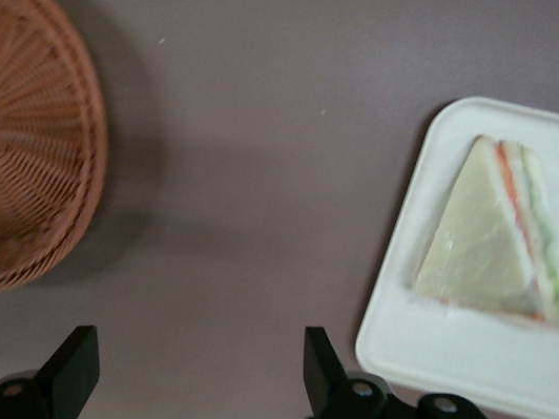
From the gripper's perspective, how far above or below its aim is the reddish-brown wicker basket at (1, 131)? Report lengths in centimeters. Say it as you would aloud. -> eight centimetres up
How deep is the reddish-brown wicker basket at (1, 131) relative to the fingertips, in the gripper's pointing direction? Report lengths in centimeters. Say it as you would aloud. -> twenty-three centimetres
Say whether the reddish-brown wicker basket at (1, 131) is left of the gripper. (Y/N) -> Y
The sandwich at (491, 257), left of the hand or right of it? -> right
